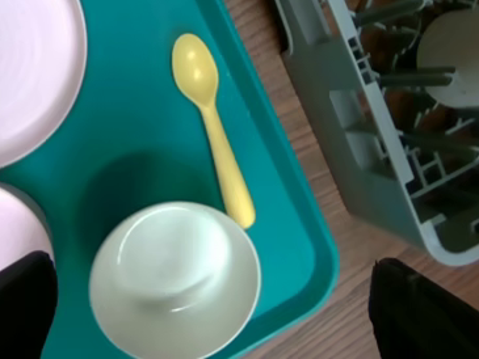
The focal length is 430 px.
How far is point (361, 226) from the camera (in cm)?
37.1
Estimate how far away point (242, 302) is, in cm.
31.8
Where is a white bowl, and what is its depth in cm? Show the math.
Position in the image: (175, 284)
Endpoints: (91, 280), (260, 280)
Size in the image = 260 - 91 = 169 px
Real size ≈ 12.0 cm
Distance = focal length × real size / size in the image = 430 × 12.0 / 169 = 30.5 cm
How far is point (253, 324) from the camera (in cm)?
35.8
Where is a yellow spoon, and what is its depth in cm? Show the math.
Position in the image: (194, 75)
Endpoints: (181, 37), (254, 221)
Size in the image = √((254 - 181)² + (221 - 37)²) = 198 px
Real size ≈ 15.6 cm
Distance = focal length × real size / size in the image = 430 × 15.6 / 198 = 33.9 cm
